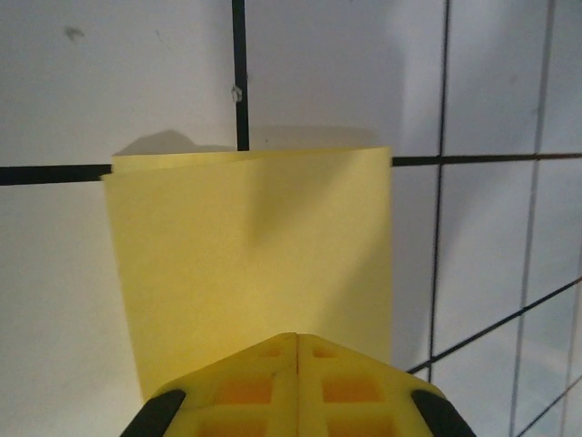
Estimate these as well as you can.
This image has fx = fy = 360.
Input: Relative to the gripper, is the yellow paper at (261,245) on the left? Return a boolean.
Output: True
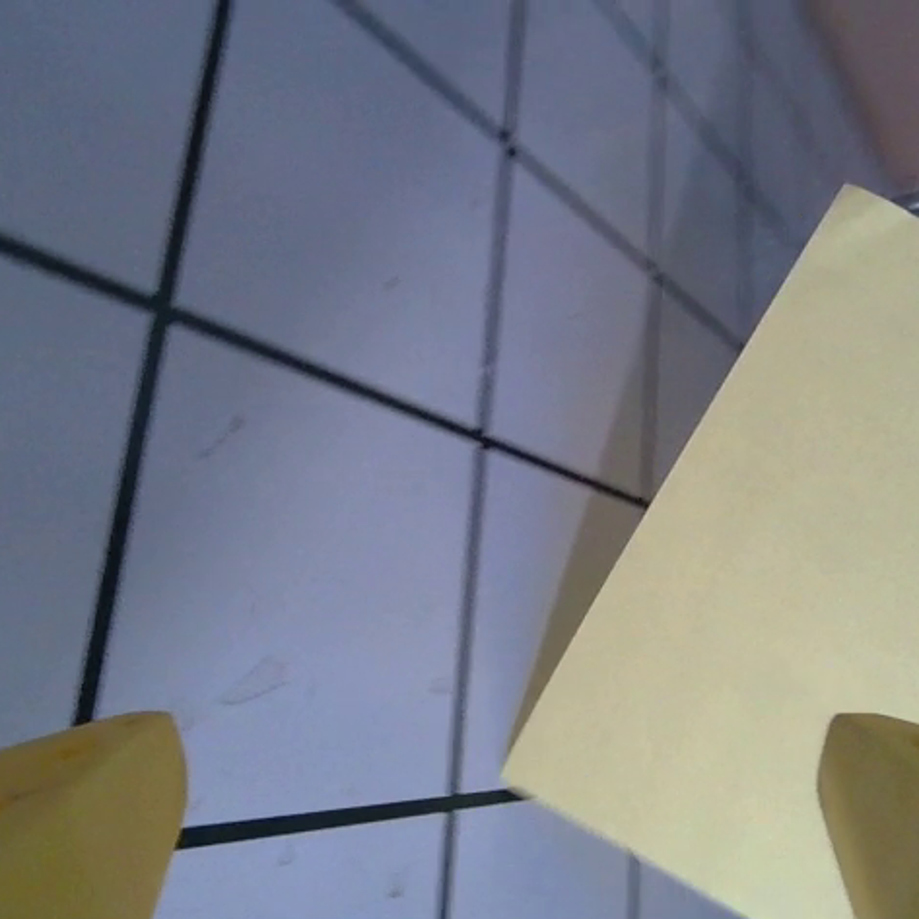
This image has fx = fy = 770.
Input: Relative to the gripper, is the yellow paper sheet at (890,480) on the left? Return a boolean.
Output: False
